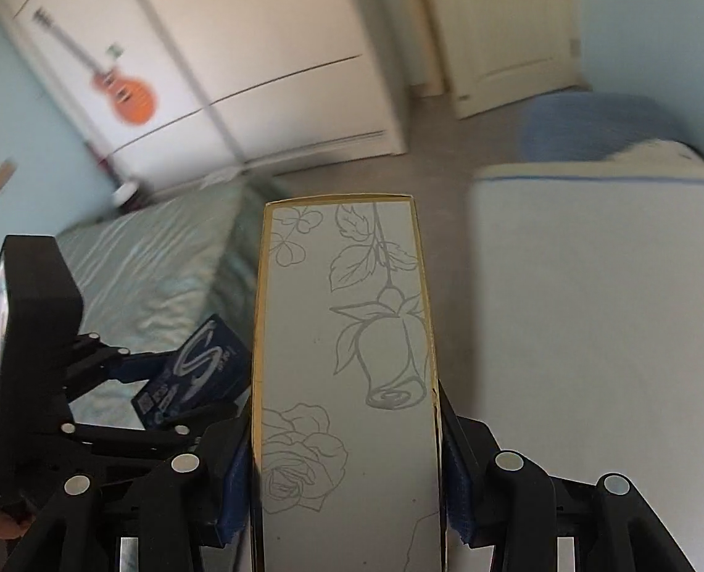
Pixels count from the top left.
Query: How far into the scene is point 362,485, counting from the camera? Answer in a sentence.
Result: The distance between the camera and point 362,485 comes out to 3.1 in.
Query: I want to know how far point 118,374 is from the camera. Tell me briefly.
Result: In camera coordinates, point 118,374 has a depth of 7.3 in.
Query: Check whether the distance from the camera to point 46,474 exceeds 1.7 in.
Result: yes
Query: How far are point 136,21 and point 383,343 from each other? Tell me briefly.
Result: As the crow flies, point 136,21 to point 383,343 is 67.5 in.
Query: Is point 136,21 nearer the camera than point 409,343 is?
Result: no
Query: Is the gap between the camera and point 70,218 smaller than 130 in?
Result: yes
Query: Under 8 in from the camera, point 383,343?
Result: yes
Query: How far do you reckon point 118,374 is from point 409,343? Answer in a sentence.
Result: Taking depth into account, point 118,374 and point 409,343 are 7.1 in apart.
